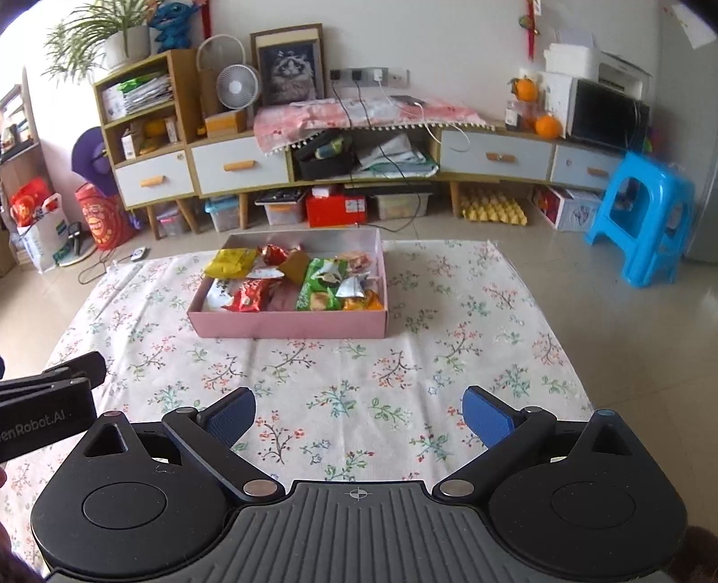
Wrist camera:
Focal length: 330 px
> Estimate how far from the lens the point at (261,212) is.
A. 25.4 inches
B. 6.3 inches
C. 50.8 inches
D. 12.7 inches
C. 50.8 inches
> Checking: how far is the point at (609,206) from my camera right now?
A. 39.5 inches
B. 19.9 inches
A. 39.5 inches
> Depth to the point at (460,142), please.
A. 62.0 inches
B. 40.1 inches
B. 40.1 inches
> i need the depth for the point at (394,287)
A. 18.4 inches
B. 81.2 inches
C. 38.6 inches
A. 18.4 inches
> Tell me the distance from the camera to the point at (213,222).
A. 49.1 inches
B. 70.1 inches
C. 34.4 inches
A. 49.1 inches
> Range to the point at (463,167)?
A. 200.8 inches
B. 92.6 inches
C. 42.7 inches
C. 42.7 inches
> Straight-line distance, the point at (609,206) to the point at (636,241)?
A. 3.7 inches
B. 7.7 inches
C. 0.8 inches
D. 1.7 inches
B. 7.7 inches
